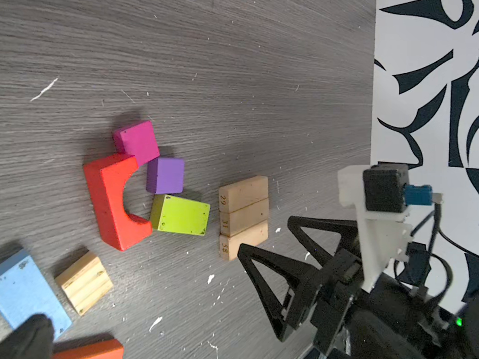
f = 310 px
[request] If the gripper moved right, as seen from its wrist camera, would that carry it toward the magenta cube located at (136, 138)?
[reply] No.
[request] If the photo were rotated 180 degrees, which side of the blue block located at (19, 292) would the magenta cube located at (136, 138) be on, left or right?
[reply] Left.
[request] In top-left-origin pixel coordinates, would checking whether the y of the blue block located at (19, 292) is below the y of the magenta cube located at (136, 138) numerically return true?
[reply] No.
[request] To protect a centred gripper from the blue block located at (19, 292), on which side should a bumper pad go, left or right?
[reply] Left.
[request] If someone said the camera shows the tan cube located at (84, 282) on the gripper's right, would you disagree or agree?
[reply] Disagree.
